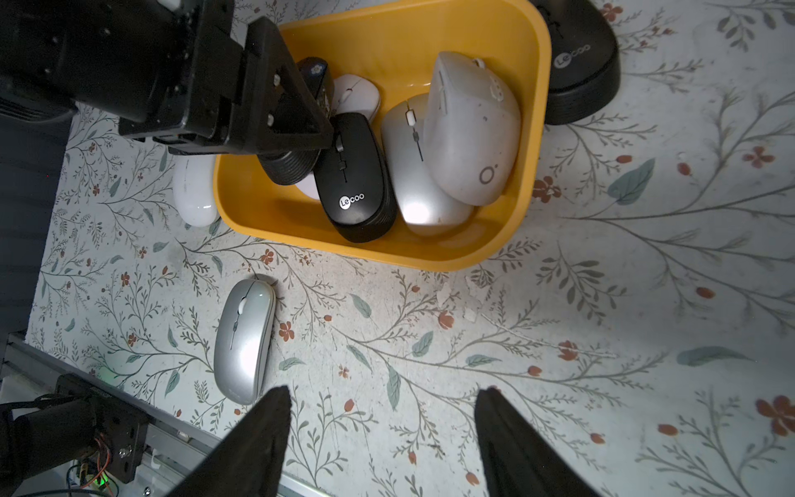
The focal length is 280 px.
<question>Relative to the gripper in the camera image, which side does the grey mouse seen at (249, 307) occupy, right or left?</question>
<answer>Left</answer>
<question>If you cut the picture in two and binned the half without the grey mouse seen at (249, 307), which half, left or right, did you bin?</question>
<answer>Right</answer>
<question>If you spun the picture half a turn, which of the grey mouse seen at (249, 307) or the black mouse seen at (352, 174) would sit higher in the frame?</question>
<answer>The grey mouse</answer>
